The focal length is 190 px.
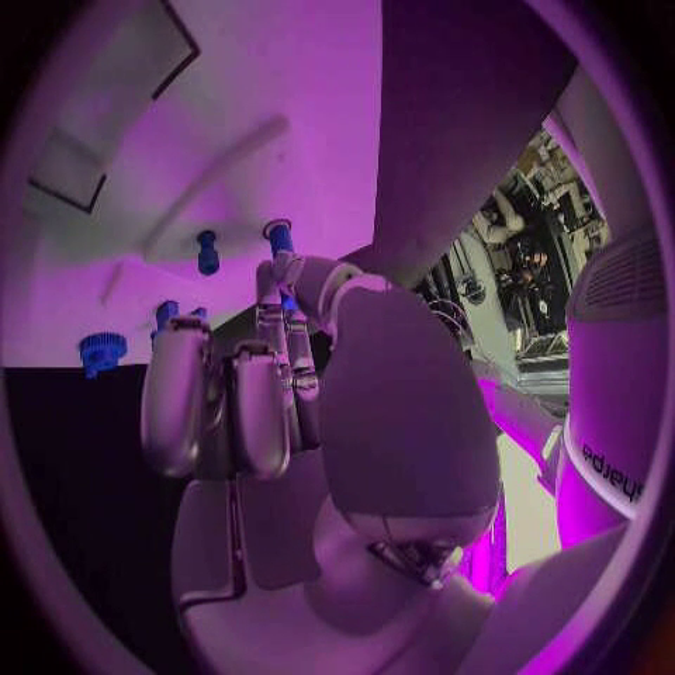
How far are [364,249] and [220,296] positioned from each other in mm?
176

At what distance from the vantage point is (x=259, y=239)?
0.423 ft

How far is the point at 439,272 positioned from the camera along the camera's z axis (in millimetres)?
520

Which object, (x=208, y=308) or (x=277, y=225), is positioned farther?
(x=208, y=308)

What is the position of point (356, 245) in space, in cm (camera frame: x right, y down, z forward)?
(2.8, -8.6, 21.0)

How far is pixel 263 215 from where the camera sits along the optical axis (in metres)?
0.11

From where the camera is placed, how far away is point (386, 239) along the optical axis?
0.23 m

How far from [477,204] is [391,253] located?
0.486 ft

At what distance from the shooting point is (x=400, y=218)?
189mm

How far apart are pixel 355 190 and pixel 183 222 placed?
11.9cm

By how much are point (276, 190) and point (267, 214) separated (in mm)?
17

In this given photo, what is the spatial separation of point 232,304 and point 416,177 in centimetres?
22.0

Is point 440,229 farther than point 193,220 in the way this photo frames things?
Yes

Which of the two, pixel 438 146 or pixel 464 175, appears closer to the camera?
pixel 438 146

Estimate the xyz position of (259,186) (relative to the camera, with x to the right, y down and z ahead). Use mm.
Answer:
(-41, -68, 89)

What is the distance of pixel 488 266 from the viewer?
77.13 inches

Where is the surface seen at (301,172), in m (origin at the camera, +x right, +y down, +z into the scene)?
(-0.018, -0.078, 0.094)

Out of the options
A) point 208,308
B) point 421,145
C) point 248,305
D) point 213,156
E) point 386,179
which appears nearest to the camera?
point 213,156

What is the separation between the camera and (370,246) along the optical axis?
0.751 feet

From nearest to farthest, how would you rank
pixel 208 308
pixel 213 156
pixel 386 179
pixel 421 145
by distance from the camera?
pixel 213 156 → pixel 421 145 → pixel 386 179 → pixel 208 308

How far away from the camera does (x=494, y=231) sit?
4.655ft

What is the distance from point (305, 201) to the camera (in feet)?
0.39

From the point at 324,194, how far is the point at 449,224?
0.758 feet
